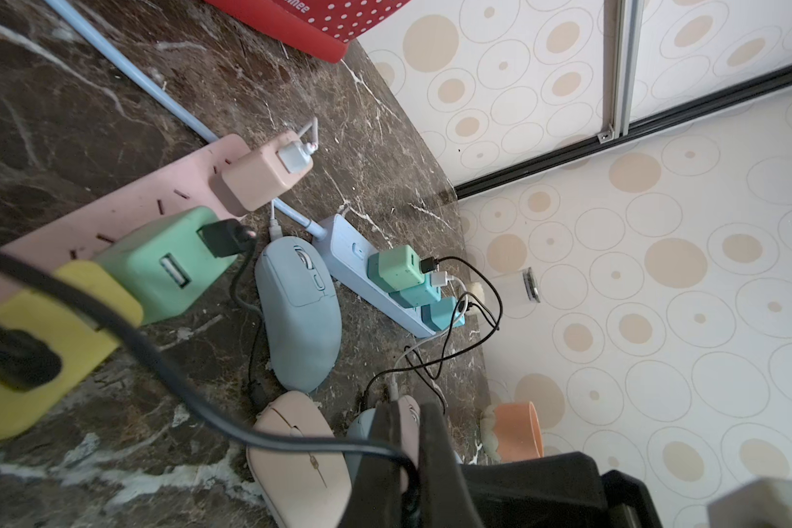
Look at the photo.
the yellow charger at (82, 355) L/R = Left.
